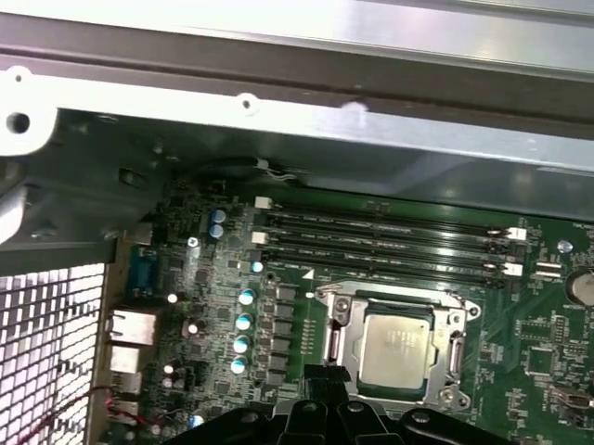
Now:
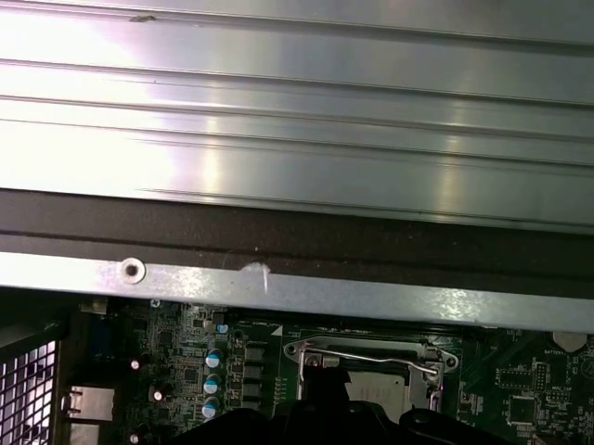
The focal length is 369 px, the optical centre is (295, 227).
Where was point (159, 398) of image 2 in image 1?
[193, 331]
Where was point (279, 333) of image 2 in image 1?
[310, 276]
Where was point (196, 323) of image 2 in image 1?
[230, 263]
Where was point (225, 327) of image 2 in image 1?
[260, 266]
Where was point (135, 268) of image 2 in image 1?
[249, 103]
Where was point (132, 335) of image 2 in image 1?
[168, 273]
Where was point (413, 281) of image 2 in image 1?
[489, 123]
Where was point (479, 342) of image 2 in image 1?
[501, 292]
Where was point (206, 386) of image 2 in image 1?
[239, 322]
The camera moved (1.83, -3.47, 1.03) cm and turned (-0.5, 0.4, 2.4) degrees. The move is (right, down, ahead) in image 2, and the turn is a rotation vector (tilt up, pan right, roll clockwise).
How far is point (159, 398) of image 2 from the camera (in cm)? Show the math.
Same point in image 1: (193, 331)
Lens distortion: small
Corrected for the turn = (193, 331) rotated by (0.5, -0.4, -2.4) degrees = (195, 332)
Shift in y = 332 - 398 = -66 px
Pixels from centre = 332 - 227 = 105 px
Depth = (focal length * move down - pixels from centre * move ahead) / shift = (369 * (-3.47) - 105 * 1.03) / (-66) = (-1280.43 - 108.15) / (-66) = -1388.58 / (-66) = 21.0 cm
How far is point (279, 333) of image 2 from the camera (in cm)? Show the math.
Same point in image 1: (310, 276)
Lens distortion: small
Corrected for the turn = (310, 276) rotated by (0.5, -0.4, -2.4) degrees = (309, 272)
Shift in y = 272 - 333 = -61 px
Pixels from centre = 272 - 227 = 45 px
Depth = (focal length * move down - pixels from centre * move ahead) / shift = (369 * (-3.47) - 45 * 1.03) / (-61) = (-1280.43 - 46.35) / (-61) = -1326.78 / (-61) = 21.8 cm
